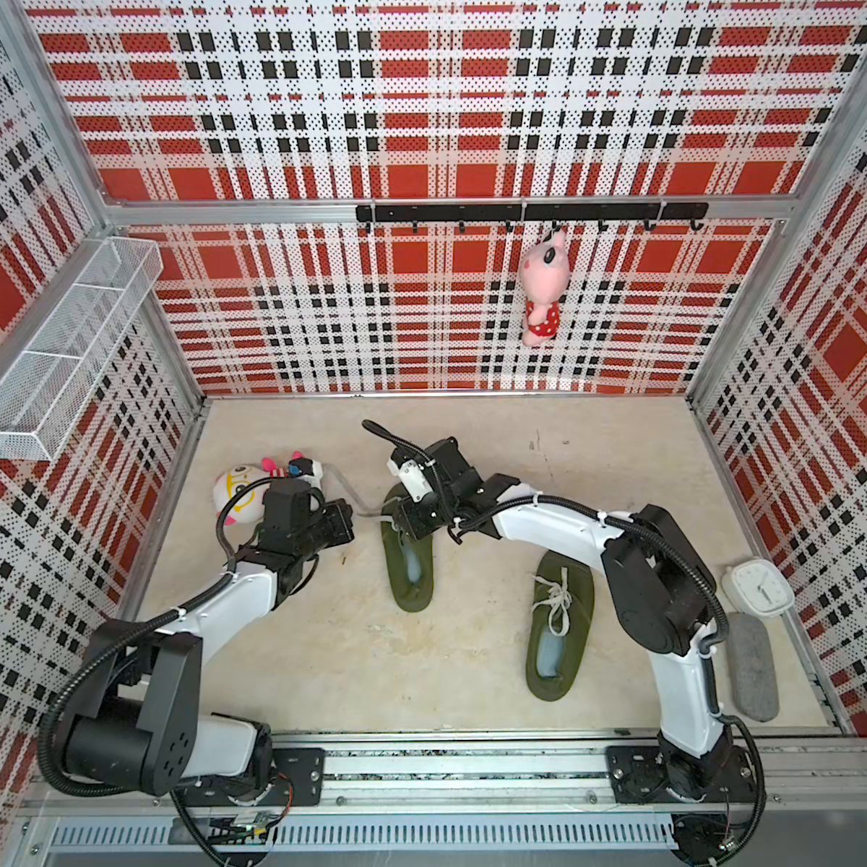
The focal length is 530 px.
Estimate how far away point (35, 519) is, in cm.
77.4
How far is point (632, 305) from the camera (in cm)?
110.1
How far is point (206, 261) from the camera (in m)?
0.999
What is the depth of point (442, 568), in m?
0.965
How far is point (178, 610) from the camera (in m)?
0.491
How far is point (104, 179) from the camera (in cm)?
88.6
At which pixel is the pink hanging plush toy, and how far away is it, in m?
(544, 260), 0.919 m
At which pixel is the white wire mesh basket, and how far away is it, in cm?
(25, 418), 69.3 cm
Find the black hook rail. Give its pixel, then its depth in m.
(649, 214), 0.908 m
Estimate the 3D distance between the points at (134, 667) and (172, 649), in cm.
6.2
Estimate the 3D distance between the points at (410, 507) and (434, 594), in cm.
18.3
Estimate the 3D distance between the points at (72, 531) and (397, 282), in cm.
72.3
